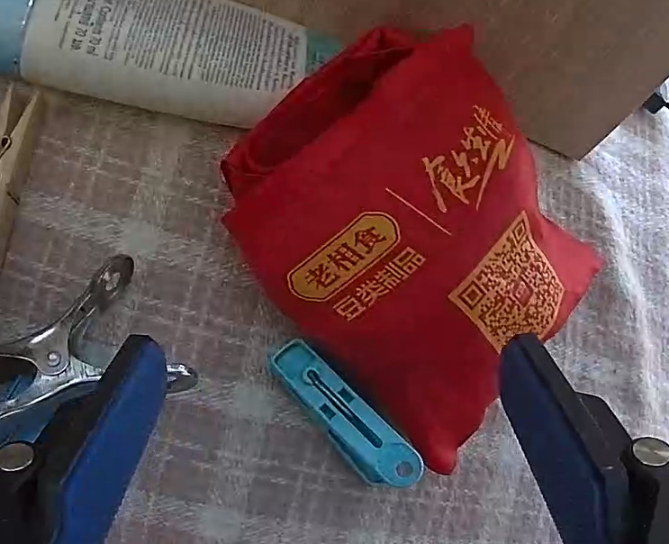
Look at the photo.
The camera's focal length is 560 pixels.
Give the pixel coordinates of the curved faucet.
not found
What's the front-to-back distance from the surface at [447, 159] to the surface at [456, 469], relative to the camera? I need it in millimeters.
42
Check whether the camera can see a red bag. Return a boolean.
true
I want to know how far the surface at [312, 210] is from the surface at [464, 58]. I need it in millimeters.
58
